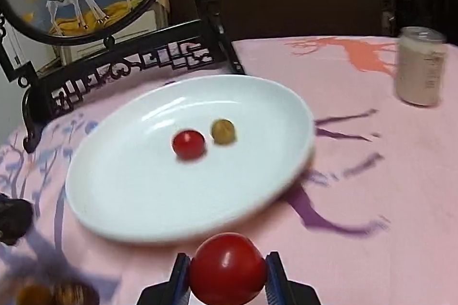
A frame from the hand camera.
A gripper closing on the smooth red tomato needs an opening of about three centimetres.
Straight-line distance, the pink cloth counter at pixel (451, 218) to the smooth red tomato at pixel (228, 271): twenty centimetres.
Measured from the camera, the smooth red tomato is eleven centimetres away.
